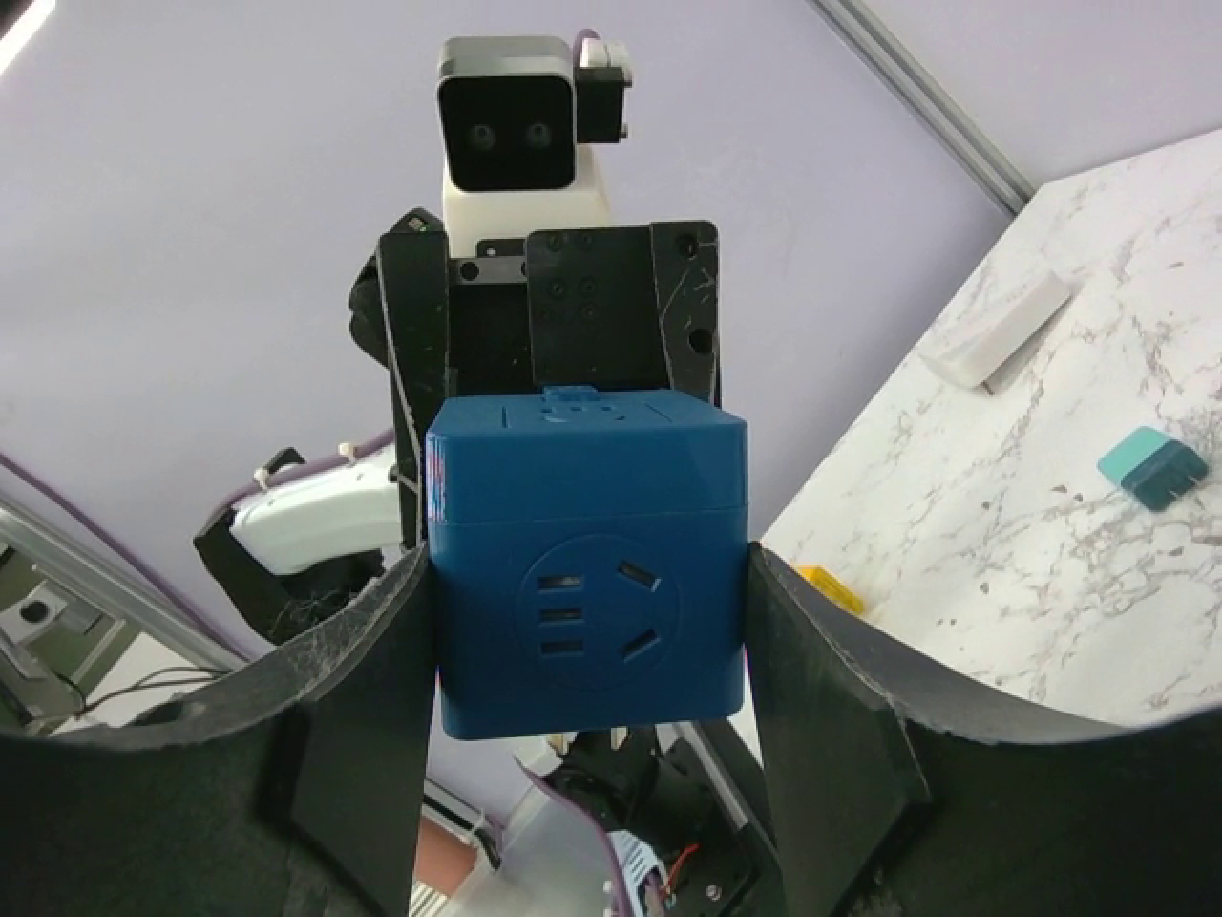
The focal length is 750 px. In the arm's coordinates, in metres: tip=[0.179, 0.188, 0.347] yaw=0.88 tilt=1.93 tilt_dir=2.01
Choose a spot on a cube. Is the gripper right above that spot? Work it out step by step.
Cube: pixel (583, 554)
Spot straight below the gripper: (598, 564)
Gap right in the picture ≈ 0.004 m
Gap up in the picture ≈ -0.015 m
Picture right, in the arm's axes = (cos(yaw), sin(yaw)) = (cos(0.88), sin(0.88)) = (0.637, 0.771)
Picture up, in the arm's axes = (-sin(yaw), cos(yaw)) = (-0.771, 0.637)
Move = gap right × picture right + gap up × picture up = 0.004 × (0.637, 0.771) + (-0.015) × (-0.771, 0.637) = (0.014, -0.006) m
Target = tip + move = (0.179, 0.188) + (0.014, -0.006) = (0.193, 0.182) m
Length of the move = √(0.014² + (-0.006)²) = 0.015 m
Lined up (within 0.02 m)? 0.015 < 0.02, so yes
